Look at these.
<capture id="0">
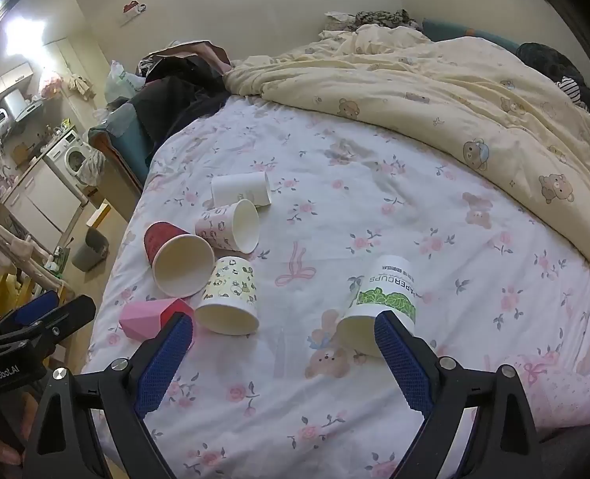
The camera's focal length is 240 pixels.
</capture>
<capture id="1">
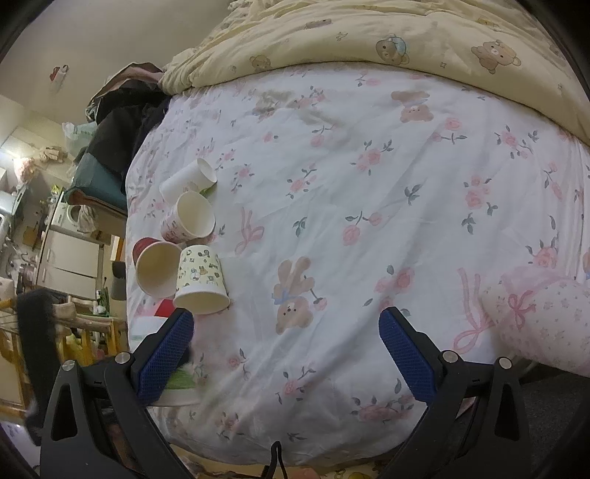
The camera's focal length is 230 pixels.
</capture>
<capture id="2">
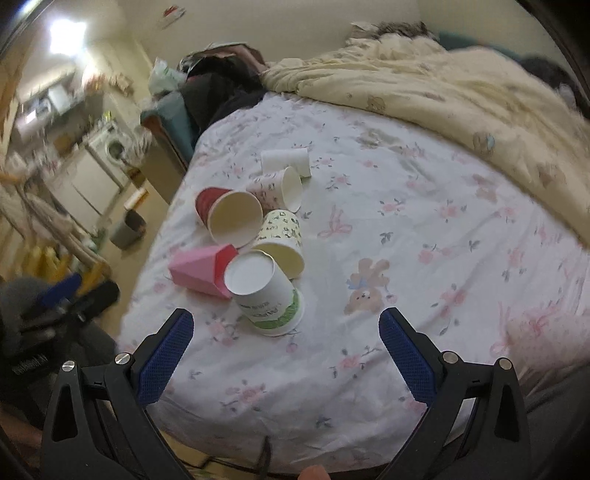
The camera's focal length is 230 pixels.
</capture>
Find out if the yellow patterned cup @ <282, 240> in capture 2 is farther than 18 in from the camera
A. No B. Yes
A.
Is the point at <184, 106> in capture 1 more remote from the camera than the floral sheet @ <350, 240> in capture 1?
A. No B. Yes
B.
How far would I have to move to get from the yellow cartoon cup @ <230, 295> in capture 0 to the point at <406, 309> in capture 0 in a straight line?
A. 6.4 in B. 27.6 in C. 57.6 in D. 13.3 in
A.
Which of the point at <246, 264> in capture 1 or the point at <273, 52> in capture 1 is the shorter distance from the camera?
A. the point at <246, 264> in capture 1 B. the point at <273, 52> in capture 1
A.
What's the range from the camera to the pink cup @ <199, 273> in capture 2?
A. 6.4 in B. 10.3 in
B.
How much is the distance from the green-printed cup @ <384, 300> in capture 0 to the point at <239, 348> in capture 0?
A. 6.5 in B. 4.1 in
A.
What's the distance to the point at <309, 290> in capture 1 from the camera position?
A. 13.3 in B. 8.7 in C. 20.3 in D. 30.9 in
B.
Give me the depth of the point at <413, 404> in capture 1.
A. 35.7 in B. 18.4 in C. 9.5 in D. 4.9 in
D.
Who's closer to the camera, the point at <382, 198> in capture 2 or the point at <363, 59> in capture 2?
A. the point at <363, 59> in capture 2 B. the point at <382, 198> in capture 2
B.
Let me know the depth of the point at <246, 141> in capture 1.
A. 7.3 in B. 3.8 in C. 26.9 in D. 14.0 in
D.
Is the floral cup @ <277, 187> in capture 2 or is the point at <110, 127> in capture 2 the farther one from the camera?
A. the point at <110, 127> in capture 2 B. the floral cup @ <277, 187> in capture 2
A.
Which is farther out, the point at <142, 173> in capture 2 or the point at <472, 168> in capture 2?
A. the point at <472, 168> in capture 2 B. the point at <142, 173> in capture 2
B.
